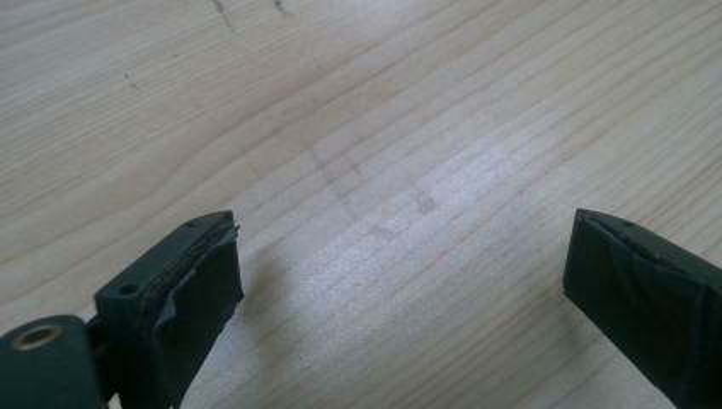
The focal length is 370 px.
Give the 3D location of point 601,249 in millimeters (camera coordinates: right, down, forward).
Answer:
(51, 10, 77)

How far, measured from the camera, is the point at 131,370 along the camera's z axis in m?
0.057

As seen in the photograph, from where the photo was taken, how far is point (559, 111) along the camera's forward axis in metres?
0.125

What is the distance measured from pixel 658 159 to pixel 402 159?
0.270 ft

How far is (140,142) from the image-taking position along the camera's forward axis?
12.6 cm

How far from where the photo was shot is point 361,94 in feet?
0.426

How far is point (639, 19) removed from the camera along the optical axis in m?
0.138

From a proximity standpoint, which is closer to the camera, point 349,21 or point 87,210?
point 87,210

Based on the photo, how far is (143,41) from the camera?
142 millimetres

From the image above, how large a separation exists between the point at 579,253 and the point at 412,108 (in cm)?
7.0

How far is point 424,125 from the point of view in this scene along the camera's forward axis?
0.409 feet

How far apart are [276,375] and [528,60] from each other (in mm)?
134

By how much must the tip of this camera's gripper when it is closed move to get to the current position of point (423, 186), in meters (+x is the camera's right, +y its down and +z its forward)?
(0.009, -0.012, 0.004)

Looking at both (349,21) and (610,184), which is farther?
(349,21)

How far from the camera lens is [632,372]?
9.6 cm

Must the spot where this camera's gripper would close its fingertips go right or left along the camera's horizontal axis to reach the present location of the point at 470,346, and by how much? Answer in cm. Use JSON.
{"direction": "right", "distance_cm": 2.0}

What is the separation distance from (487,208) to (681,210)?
2.31 inches

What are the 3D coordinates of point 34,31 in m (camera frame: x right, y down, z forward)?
(-0.129, -0.069, 0.146)

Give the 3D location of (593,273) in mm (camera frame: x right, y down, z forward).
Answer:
(51, 15, 80)

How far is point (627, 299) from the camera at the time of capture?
2.83 inches

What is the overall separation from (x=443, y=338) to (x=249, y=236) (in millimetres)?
64

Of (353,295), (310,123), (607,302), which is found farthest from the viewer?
(310,123)

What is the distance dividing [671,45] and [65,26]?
23.2 centimetres

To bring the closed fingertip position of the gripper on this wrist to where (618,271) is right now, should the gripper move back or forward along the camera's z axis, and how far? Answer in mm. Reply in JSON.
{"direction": "back", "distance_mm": 40}

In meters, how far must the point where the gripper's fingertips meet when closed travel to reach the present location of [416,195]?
0.012

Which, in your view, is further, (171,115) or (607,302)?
(171,115)

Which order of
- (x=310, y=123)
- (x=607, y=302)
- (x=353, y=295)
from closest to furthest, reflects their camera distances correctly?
1. (x=607, y=302)
2. (x=353, y=295)
3. (x=310, y=123)
